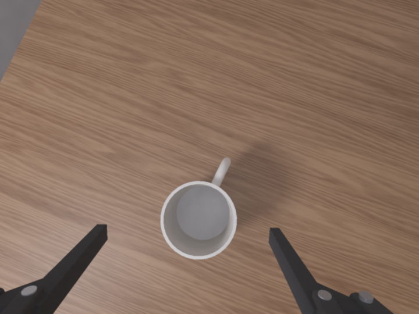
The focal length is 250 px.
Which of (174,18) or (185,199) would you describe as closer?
(185,199)

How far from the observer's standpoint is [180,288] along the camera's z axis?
334 mm

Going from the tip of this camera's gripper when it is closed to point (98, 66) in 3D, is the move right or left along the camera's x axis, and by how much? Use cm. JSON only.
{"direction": "left", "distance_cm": 15.4}

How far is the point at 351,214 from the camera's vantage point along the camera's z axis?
34.1cm

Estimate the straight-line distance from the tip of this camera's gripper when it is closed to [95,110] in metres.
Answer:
0.294

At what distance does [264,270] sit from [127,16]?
1.375 ft

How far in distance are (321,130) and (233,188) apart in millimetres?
150

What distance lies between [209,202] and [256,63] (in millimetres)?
213

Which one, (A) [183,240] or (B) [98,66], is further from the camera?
(B) [98,66]

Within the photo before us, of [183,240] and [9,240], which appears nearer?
[183,240]

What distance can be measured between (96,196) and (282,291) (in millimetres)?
281

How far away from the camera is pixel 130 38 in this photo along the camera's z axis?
0.384m

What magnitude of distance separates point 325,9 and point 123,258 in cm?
46.3

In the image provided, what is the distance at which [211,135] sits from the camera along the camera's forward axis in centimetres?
36.1

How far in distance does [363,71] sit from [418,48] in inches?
3.47

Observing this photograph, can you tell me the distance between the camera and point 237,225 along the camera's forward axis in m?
0.343

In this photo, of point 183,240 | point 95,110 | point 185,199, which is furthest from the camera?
point 95,110

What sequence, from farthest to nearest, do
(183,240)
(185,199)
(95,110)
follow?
(95,110), (185,199), (183,240)

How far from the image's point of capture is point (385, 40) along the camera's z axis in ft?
1.221

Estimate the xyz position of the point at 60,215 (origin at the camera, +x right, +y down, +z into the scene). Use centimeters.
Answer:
(-20.7, 8.2, 35.1)

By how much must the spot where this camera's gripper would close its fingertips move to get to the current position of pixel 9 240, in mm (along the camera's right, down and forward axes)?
(-262, 70, 202)

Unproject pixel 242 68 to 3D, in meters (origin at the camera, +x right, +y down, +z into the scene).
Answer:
(0.048, -0.131, 0.373)

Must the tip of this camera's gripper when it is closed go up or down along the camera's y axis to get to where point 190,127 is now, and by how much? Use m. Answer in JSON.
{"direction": "up", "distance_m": 0.087}

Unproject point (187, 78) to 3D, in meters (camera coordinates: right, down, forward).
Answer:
(-0.033, -0.116, 0.373)

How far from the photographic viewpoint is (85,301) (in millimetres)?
335

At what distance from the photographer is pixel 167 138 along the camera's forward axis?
0.362 m

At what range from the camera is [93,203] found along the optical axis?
13.88 inches
